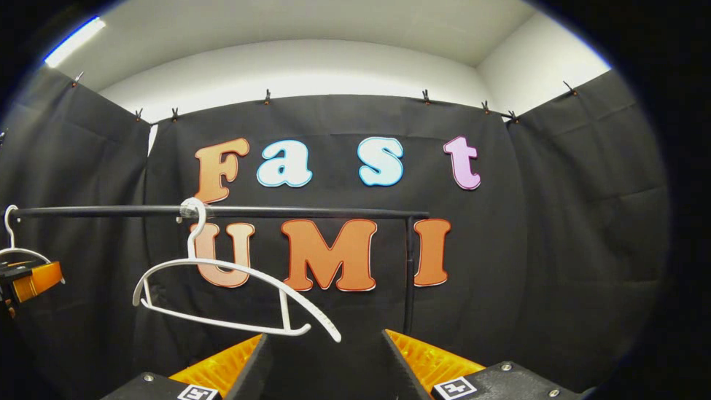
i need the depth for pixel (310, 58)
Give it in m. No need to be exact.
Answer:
1.27
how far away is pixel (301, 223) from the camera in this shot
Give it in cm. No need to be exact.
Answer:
93
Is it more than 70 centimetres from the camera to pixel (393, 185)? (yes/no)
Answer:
Yes
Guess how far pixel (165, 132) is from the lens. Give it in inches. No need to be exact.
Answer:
41
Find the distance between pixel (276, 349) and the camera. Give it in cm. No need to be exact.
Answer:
82
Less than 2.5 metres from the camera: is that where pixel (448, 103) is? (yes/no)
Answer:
Yes
